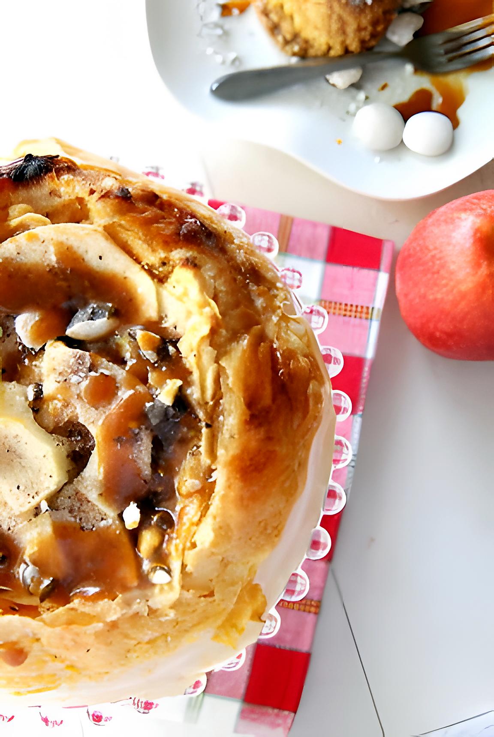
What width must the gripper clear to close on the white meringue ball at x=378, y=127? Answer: ~0.022 m.
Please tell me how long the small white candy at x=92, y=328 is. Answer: ~0.018 m.
